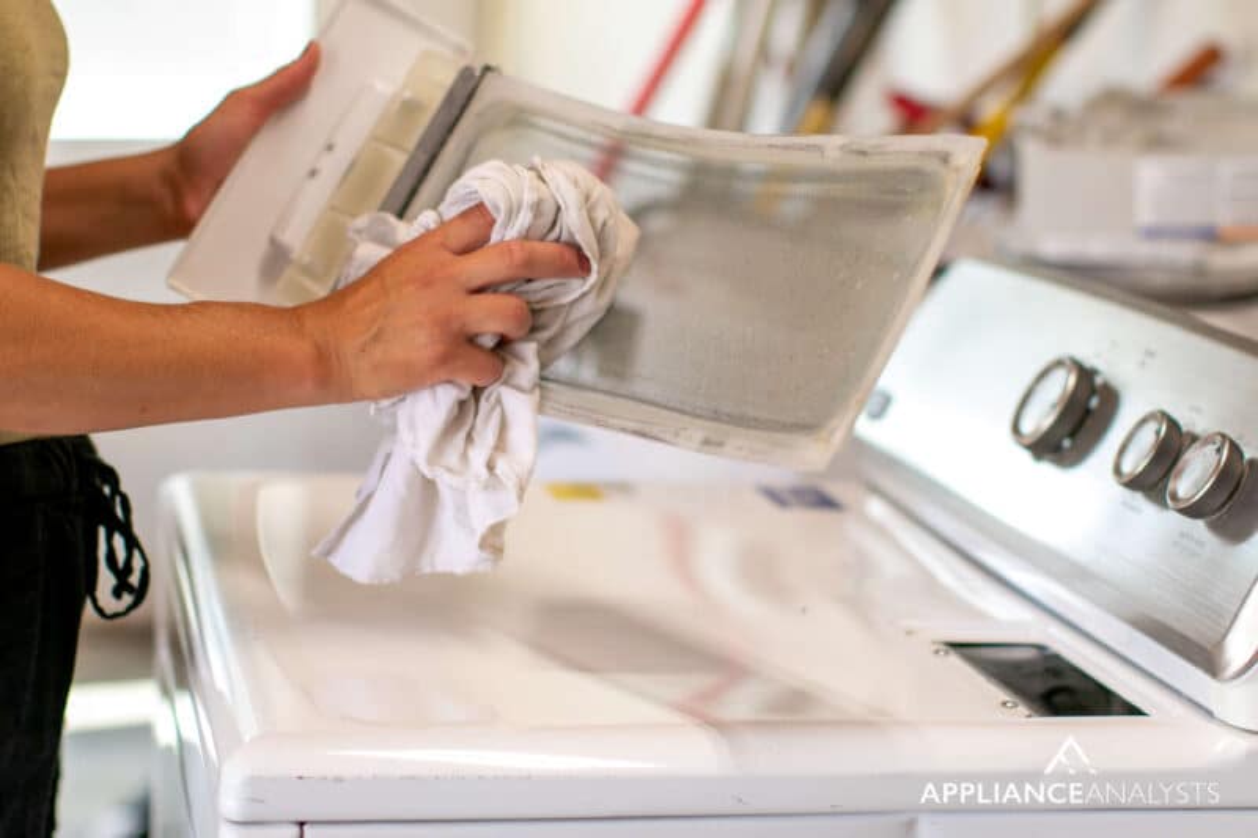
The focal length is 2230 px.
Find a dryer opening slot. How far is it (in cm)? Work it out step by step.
Location: (1043, 679)
Edges: (945, 643), (1145, 714)
Size in pixels = √((1145 − 945)² + (714 − 643)²) = 212 px
True size ≈ 12.9 cm
Depth = focal length × true size ÷ size in pixels = 2230 × 12.9 ÷ 212 = 135.7 cm
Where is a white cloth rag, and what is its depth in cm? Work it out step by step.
Location: (497, 422)
Edges: (397, 579), (566, 161)
Size in pixels = √((566 − 397)² + (579 − 161)²) = 451 px
True size ≈ 25.9 cm
Depth = focal length × true size ÷ size in pixels = 2230 × 25.9 ÷ 451 = 128.1 cm
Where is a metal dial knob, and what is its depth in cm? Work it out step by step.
Location: (1054, 406)
Edges: (1026, 448), (1081, 362)
Size in pixels = √((1081 − 1026)² + (448 − 362)²) = 102 px
True size ≈ 6.8 cm
Depth = focal length × true size ÷ size in pixels = 2230 × 6.8 ÷ 102 = 148.7 cm
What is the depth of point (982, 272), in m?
1.679
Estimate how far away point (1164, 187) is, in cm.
202.6
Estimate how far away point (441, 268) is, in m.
1.232
